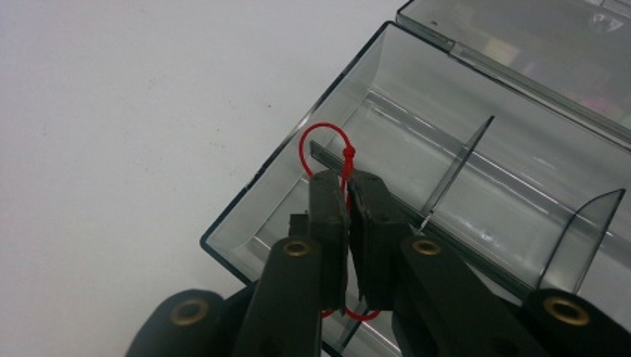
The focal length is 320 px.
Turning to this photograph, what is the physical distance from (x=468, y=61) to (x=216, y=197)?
13.1 centimetres

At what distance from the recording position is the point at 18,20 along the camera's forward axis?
0.210 m

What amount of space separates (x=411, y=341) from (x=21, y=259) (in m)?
0.188

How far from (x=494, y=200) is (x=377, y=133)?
0.216ft

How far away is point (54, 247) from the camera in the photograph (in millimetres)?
159

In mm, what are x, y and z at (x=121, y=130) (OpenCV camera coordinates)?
(-108, -27, 180)

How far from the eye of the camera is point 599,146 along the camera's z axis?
0.130m

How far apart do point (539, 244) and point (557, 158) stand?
0.151 ft

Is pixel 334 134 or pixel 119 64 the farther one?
pixel 119 64

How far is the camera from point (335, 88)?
131mm

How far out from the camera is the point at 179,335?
0.165 feet

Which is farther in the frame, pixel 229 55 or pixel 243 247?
pixel 229 55

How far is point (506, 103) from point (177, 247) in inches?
6.53

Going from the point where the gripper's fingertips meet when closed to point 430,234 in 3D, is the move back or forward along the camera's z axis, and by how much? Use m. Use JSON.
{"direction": "forward", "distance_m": 0.035}

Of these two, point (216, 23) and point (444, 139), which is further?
point (216, 23)

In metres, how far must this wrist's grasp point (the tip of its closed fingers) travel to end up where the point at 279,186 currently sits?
0.040

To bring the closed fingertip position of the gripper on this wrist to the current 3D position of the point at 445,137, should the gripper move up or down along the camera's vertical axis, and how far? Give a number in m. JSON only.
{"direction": "up", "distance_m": 0.027}

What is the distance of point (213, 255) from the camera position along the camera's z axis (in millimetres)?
111

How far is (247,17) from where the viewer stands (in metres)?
0.203

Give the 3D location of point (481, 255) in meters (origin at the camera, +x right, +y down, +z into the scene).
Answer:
(0.075, 0.035, 0.145)

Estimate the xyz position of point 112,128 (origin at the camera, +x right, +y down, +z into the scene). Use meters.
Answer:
(-0.114, -0.028, 0.180)

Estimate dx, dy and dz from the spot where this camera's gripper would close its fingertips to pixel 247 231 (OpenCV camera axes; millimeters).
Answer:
(-39, 17, 32)

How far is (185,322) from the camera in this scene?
5.3 centimetres

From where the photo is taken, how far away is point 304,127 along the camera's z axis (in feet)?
0.419

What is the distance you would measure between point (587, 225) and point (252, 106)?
0.169 metres
